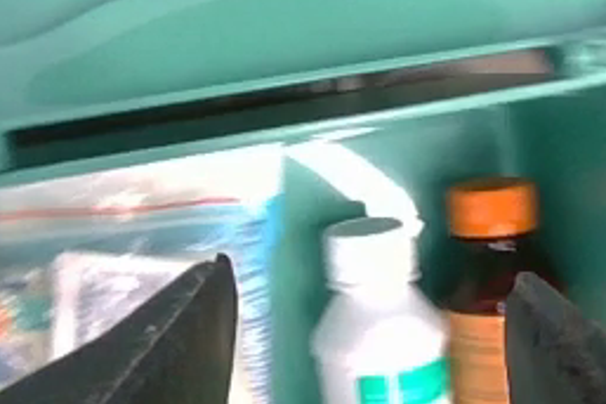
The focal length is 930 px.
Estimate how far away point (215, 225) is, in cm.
28.8
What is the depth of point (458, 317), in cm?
31.7
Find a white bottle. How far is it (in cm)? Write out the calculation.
Location: (380, 339)
Edges: (321, 380), (447, 365)
Apparent size = sqrt((447 - 321)^2 + (380 - 365)^2) = 127 px
Actual size ≈ 4.3 cm
Distance = focal length * actual size / apparent size = 930 * 4.3 / 127 = 31.5 cm
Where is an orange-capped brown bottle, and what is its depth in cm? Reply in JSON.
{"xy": [491, 213], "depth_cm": 31.6}
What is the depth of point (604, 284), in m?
0.313
